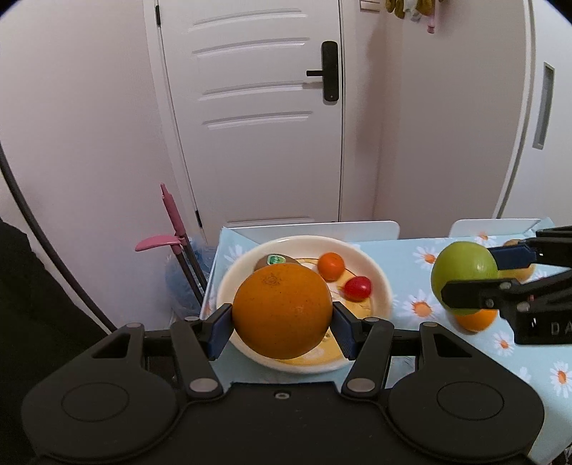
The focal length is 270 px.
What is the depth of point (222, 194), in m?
1.331
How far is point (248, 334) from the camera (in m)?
0.131
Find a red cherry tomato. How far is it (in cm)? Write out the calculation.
Position in the image: (358, 288)
Opposite edges: (357, 276), (357, 301)
Span in pixels = 301 - 276 = 25 px
True span ≈ 3.0 cm
Distance = focal length · true span / span in pixels = 270 · 3.0 / 25 = 32.4 cm
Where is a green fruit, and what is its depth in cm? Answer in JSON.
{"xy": [461, 260], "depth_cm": 14.8}
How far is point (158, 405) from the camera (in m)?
0.049
